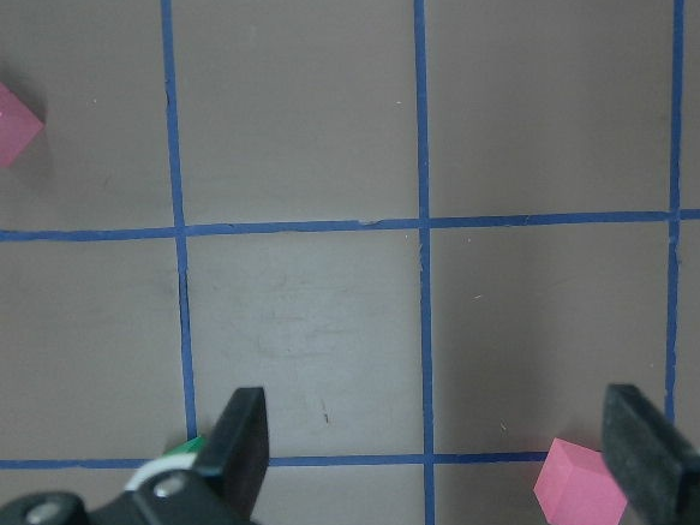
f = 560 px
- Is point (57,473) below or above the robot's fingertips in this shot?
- below
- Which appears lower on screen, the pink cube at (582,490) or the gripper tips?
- the pink cube at (582,490)
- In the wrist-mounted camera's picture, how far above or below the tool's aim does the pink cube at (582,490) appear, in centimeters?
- 23.2 centimeters down
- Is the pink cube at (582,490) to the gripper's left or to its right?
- right
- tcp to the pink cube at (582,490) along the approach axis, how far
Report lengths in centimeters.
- about 30.4 centimeters
